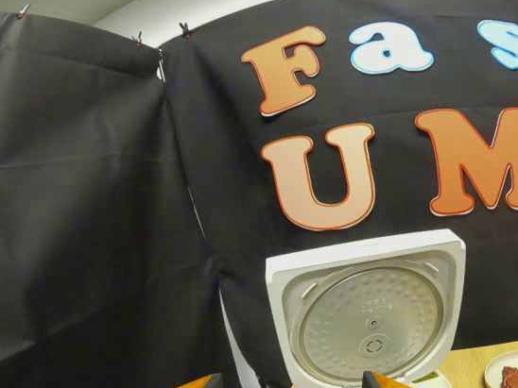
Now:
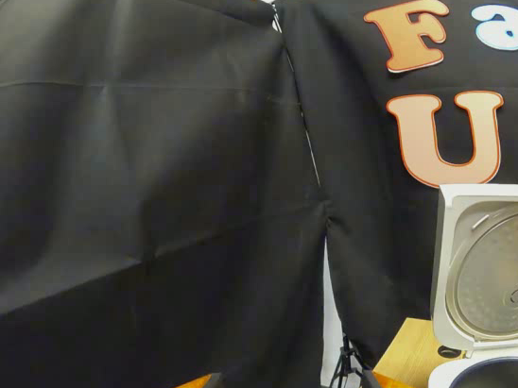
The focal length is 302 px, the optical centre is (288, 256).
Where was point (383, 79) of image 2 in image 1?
[257, 124]
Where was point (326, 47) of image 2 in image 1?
[203, 96]
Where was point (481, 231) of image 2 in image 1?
[313, 298]
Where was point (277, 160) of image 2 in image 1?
[156, 222]
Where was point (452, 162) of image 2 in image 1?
[327, 203]
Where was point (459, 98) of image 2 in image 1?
[330, 135]
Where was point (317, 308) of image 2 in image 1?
[224, 357]
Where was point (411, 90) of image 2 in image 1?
[284, 132]
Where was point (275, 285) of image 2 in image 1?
[173, 344]
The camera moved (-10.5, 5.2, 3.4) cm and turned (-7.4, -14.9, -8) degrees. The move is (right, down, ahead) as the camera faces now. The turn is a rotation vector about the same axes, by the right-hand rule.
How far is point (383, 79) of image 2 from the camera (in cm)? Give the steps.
Match in image 1: (257, 124)
Lens distortion: too large to triangulate
Depth ≈ 73.8 cm
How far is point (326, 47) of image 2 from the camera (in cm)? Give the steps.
Match in image 1: (203, 96)
Lens distortion: too large to triangulate
Depth ≈ 79.7 cm
